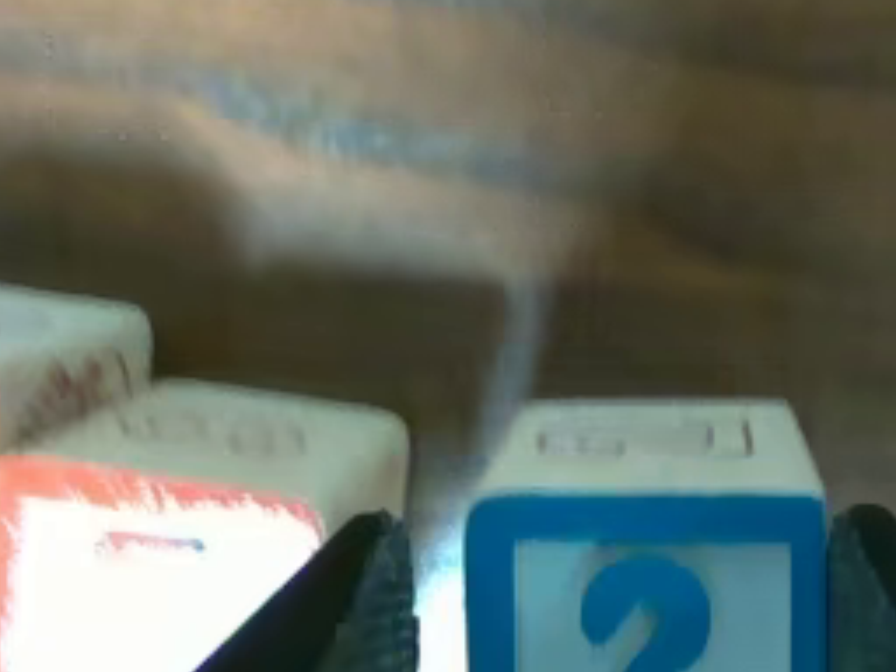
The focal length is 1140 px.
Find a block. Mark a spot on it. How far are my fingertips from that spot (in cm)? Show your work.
Where the fingertips would meet: pixel (603, 601), depth ≈ 9.5 cm
Block: pixel (642, 551), depth ≈ 8.4 cm
Ahead = object depth - fingertip depth = 8.4 - 9.5 = -1.1 cm
Right of the fingertips ≈ 0.3 cm
Down from the fingertips ≈ -0.8 cm
Straight-line distance = sqrt(ahead^2 + right^2 + down^2) = sqrt((-1.1)^2 + 0.3^2 + (-0.8)^2) = 1.4 cm
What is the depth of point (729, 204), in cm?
12.0
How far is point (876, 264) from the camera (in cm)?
11.9
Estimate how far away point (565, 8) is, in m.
0.120
